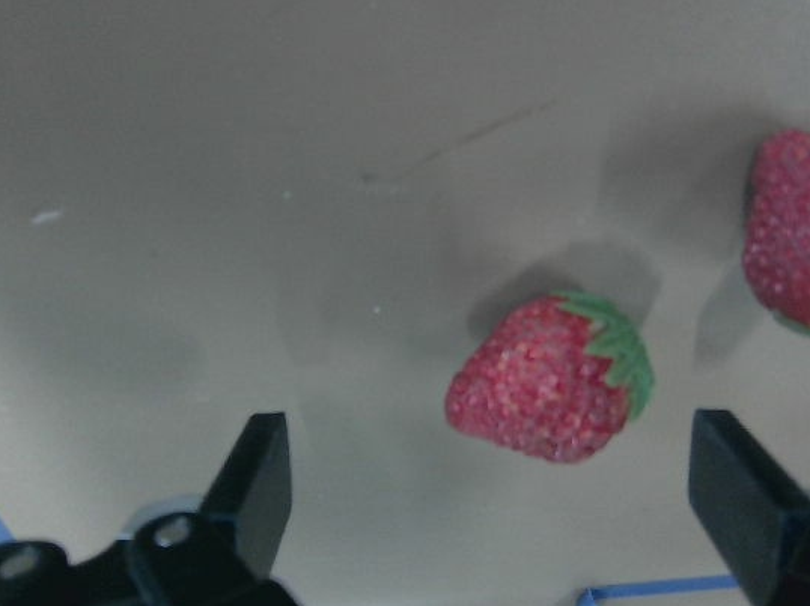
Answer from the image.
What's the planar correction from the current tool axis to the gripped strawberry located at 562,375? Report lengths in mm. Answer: 11 right, 25 up
